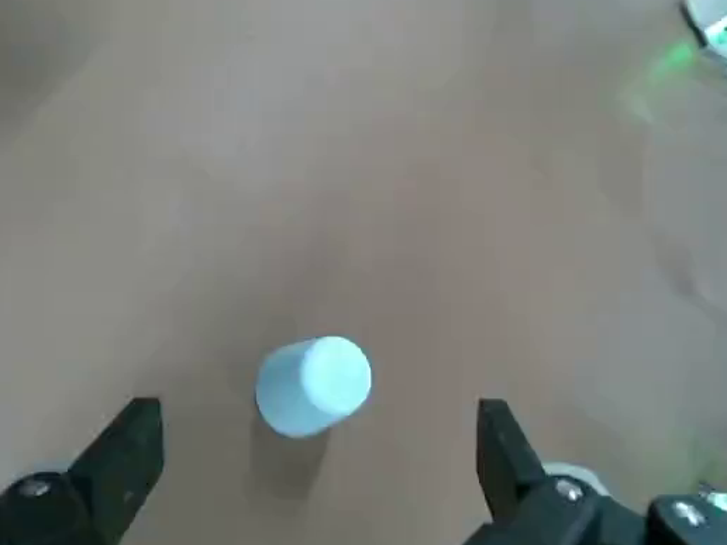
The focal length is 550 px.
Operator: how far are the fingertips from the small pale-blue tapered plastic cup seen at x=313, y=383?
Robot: Estimated at 23.9 cm.
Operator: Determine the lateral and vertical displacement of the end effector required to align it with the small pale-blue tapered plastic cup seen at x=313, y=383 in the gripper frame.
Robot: It's 2.3 cm to the left and 8.6 cm down in the gripper's frame.
